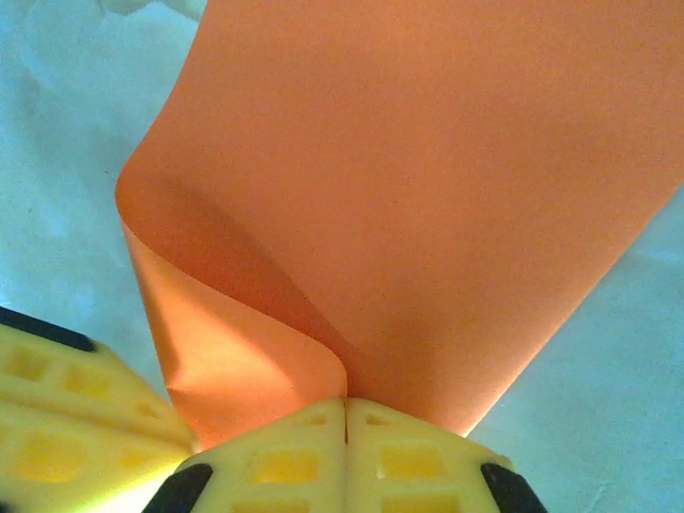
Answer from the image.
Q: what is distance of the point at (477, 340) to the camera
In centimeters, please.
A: About 8 centimeters.
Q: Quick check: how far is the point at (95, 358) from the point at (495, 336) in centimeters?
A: About 9 centimeters.
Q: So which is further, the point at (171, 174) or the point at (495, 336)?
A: The point at (171, 174).
